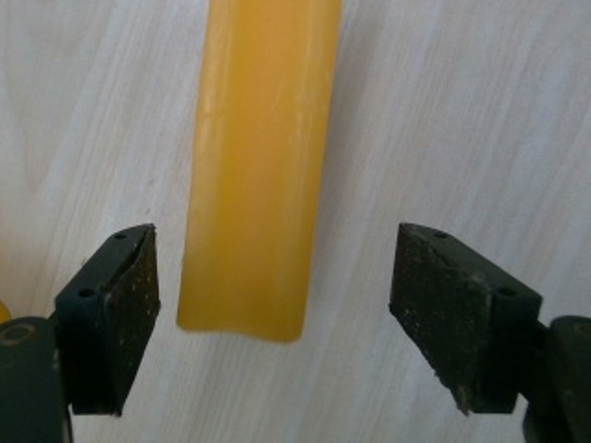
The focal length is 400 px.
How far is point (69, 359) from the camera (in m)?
0.070
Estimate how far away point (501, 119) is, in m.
0.151
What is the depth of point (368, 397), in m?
0.164
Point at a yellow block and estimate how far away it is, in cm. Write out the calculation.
Position in the image: (266, 78)
Opposite edges: (194, 156), (321, 172)
Size in the image = √((321 - 194)² + (172 - 156)²) = 128 px
Real size ≈ 4.0 cm
Depth = focal length · real size / size in the image = 400 · 4.0 / 128 = 12.5 cm
